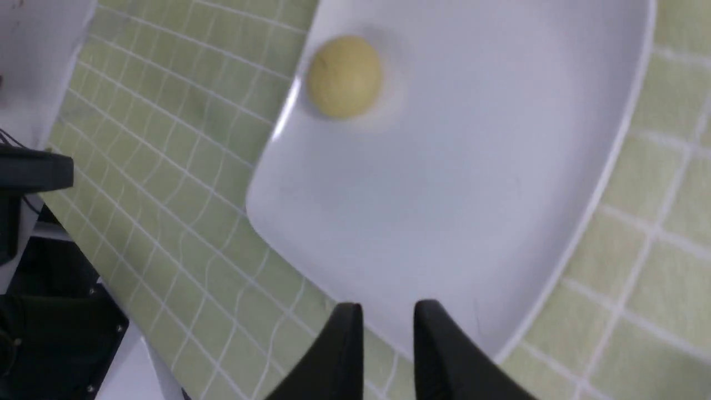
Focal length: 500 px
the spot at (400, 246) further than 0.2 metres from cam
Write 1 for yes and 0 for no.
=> 1
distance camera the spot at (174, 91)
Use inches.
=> 20.7 inches
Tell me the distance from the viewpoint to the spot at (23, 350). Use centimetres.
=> 43.6 centimetres
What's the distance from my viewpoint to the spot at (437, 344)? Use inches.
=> 3.6 inches
